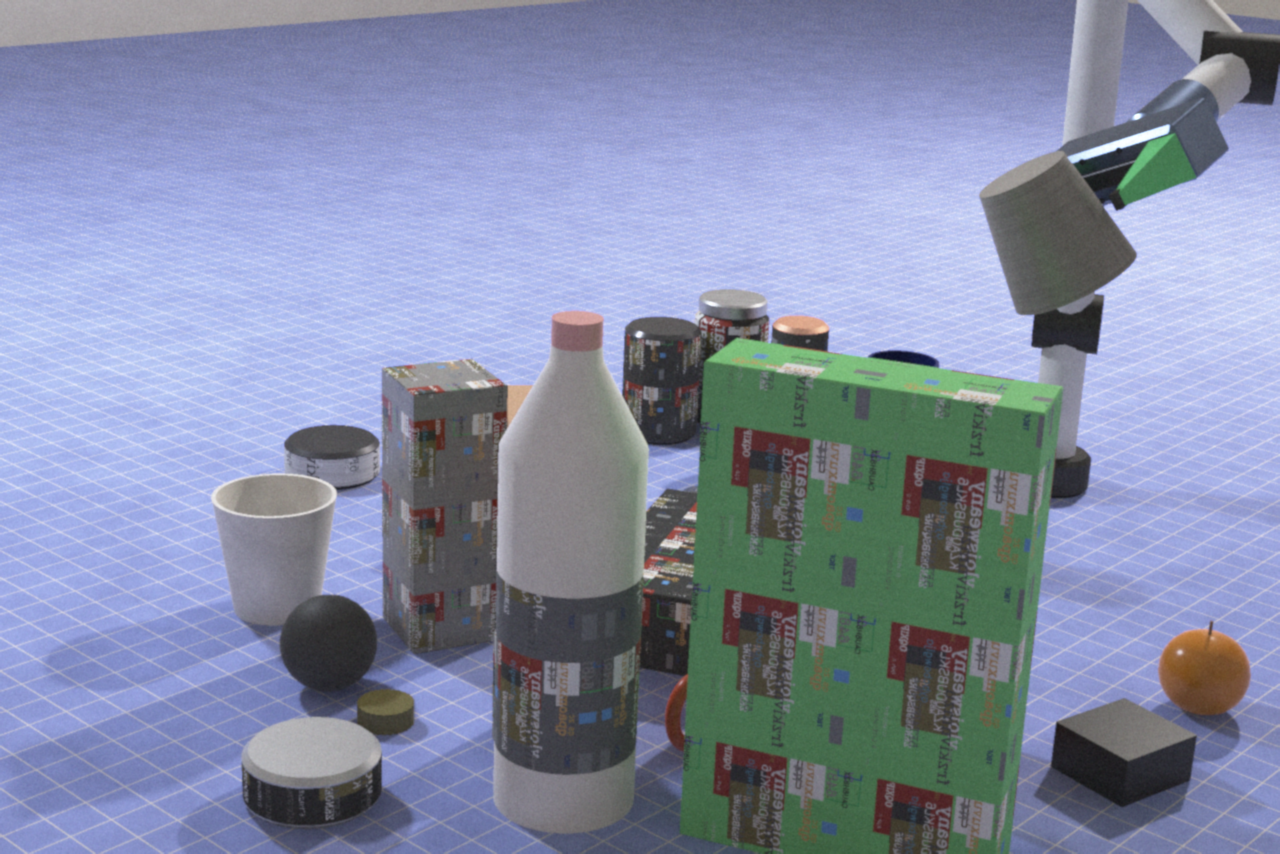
What depth does the camera see the can at x=662, y=377 at (m)?
Answer: Maybe 1.80 m.
Measure the straight-line distance from the ball at x=328, y=642 to point x=487, y=358. Use m.
Answer: approx 0.83 m
Point x=420, y=667 or point x=775, y=425: which one is farther away from the camera?
Answer: The farther one is point x=420, y=667.
Compute the depth of the block at x=1123, y=751 in camera coordinates. Use m.
Answer: Looks like 1.20 m.
When you look at this photo, can you tell me which of the two, point x=487, y=358 or the ball at x=328, y=642, is positioned farther away from the camera that took it?
Answer: Point x=487, y=358 lies farther out.
How far is point x=556, y=746 from where the picture was taken (m)?
Answer: It's 1.13 m away.
The block at x=1123, y=751 to the can at x=662, y=377, how far (m)?
Answer: 0.71 m
For this image, is the camera closer to point x=980, y=307 or not, when compared with point x=488, y=477? Yes or no?
Answer: no
